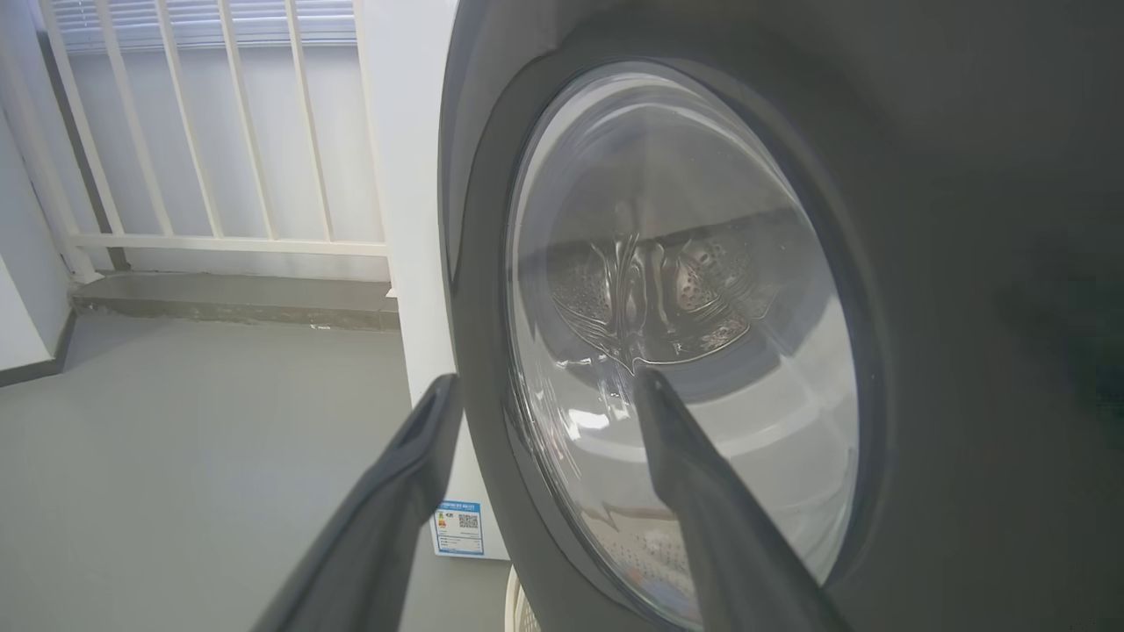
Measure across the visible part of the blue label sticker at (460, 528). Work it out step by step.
Real size ≈ 6.2 cm
Edges: (435, 528), (481, 528)
Size in the image = 481 − 435 = 46 px
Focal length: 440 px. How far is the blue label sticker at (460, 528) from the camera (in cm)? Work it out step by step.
Distance from the camera = focal length × real size / size in the image = 440 × 6.2 / 46 = 59.3 cm
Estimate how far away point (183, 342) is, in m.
1.116
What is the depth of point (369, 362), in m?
1.066
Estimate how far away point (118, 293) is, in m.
1.186
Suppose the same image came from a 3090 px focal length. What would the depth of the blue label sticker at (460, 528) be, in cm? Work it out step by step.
Distance from the camera = focal length × real size / size in the image = 3090 × 6.2 / 46 = 416.5 cm
